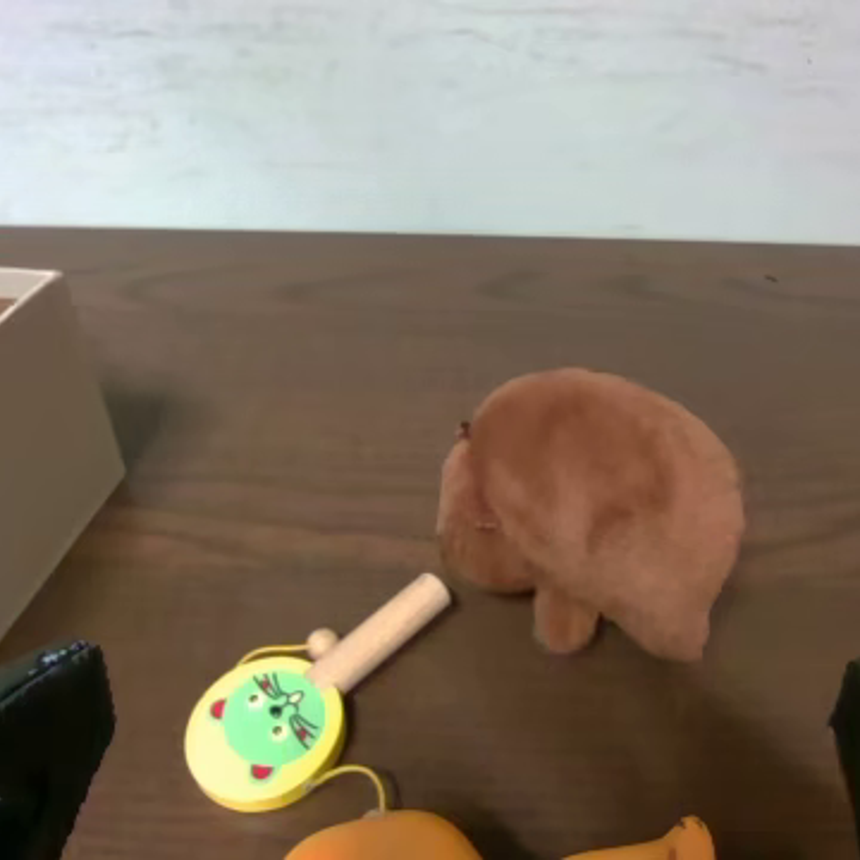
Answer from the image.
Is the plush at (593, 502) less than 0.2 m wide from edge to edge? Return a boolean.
true
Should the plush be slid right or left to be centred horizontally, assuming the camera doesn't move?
left
